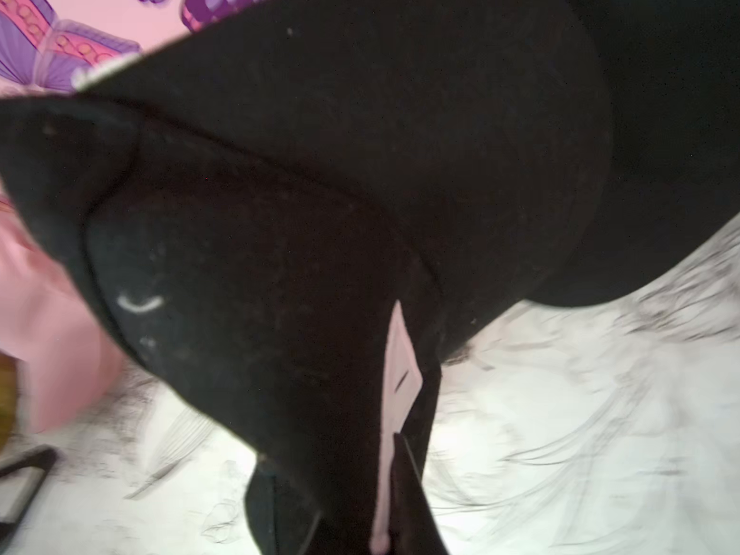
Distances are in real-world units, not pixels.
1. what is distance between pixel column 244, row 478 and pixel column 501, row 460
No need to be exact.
Roughly 8 inches
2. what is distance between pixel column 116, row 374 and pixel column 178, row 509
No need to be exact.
Roughly 6 inches
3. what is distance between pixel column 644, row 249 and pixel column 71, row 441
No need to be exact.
Roughly 23 inches
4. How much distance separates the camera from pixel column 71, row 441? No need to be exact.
Roughly 16 inches
